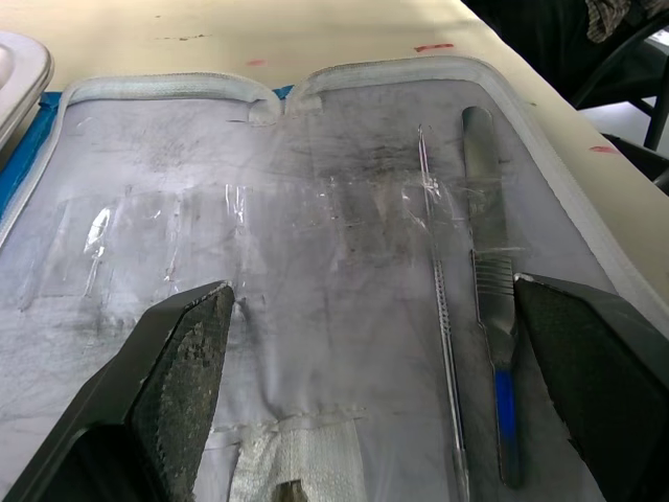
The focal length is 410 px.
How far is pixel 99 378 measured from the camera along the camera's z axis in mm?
62

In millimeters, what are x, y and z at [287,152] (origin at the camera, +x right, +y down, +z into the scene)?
(-16, -32, 137)

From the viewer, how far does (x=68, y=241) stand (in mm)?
113

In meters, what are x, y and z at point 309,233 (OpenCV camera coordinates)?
(-0.007, -0.004, 0.116)

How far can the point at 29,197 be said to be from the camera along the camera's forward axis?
0.399 ft

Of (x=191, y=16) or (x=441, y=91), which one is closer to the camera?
(x=441, y=91)

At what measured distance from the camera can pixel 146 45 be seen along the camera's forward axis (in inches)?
8.47

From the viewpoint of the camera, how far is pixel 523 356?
0.095m

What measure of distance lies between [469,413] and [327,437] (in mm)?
31

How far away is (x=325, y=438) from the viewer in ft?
0.283

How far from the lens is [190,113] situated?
148 mm

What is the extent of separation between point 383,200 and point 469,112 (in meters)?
0.049

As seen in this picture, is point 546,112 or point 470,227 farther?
point 546,112

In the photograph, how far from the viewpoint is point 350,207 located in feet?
0.397

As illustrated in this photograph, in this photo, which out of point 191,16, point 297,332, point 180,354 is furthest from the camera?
point 191,16

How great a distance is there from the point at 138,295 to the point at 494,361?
0.089 metres

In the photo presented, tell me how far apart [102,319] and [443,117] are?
122mm

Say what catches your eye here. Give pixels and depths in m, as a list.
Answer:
- blue-tipped handle (492, 303): 0.099 m
- thin probe (442, 309): 0.102 m
